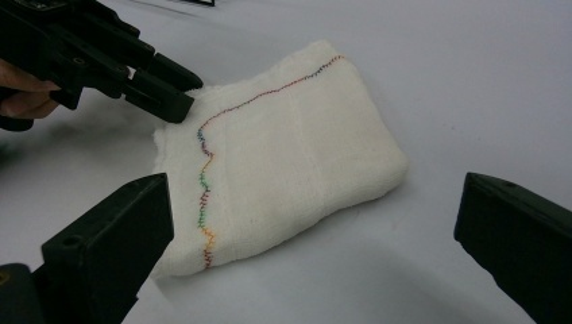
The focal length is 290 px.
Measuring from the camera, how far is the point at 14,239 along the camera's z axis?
191 millimetres

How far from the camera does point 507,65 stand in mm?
199

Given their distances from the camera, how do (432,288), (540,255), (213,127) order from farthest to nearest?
1. (213,127)
2. (432,288)
3. (540,255)

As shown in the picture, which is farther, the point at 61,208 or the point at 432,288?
the point at 61,208

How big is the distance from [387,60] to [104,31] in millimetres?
208

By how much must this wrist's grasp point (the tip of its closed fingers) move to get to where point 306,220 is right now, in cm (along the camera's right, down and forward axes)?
(0.2, 2.2, 3.1)

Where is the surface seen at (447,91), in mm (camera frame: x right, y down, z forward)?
(108, -47, 195)

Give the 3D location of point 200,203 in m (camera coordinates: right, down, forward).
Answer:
(-0.045, 0.022, 0.155)

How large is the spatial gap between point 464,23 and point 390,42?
0.062 meters

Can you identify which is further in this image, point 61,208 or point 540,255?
point 61,208

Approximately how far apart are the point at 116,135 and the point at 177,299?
0.499ft

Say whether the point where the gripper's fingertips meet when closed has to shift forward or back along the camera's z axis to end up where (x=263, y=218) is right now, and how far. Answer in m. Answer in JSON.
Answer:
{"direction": "forward", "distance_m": 0.031}

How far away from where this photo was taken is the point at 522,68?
0.195 m

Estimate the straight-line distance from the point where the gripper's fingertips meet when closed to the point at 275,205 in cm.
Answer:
3.8

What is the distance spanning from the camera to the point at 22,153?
248 millimetres

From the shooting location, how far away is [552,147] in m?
0.154

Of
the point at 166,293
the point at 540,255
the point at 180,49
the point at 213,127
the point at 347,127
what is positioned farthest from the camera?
the point at 180,49

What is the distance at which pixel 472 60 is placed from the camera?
20.9cm

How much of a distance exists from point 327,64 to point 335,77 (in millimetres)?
18

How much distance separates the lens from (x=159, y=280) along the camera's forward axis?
0.151 m

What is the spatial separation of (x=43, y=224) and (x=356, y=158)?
0.206 m

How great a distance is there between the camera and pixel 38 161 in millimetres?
236

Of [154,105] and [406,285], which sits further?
[154,105]

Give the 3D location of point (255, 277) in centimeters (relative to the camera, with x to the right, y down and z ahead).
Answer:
(-1.5, 5.7, 14.3)

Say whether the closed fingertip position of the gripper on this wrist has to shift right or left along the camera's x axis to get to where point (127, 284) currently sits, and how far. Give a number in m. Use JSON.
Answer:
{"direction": "left", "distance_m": 0.047}

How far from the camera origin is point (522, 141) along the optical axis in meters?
0.160

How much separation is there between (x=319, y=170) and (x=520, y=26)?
20.8 centimetres
